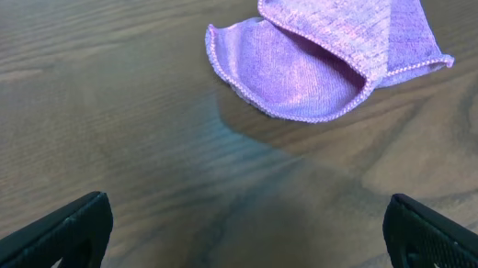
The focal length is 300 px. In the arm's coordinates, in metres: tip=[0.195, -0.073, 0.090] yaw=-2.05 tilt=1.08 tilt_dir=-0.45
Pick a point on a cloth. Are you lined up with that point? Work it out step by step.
Cloth: at (321, 75)
Spot straight below the gripper: (251, 258)
Offset right in the image ≈ 0.059 m
Offset up in the image ≈ 0.134 m
Image right, in the arm's axes = (cos(yaw), sin(yaw)) = (cos(-2.05), sin(-2.05)) = (-0.461, -0.887)
Image up, in the arm's axes = (-sin(yaw), cos(yaw)) = (0.887, -0.461)
Move = offset right · image right + offset up · image up = 0.059 · (-0.461, -0.887) + 0.134 · (0.887, -0.461) = (0.092, -0.114) m
Goal = tip + move = (0.195, -0.073) + (0.092, -0.114) = (0.287, -0.187) m
Distance to move = √(0.092² + (-0.114)²) = 0.146 m
Lined up (within 0.02 m)? 0.146 ≥ 0.02, so no
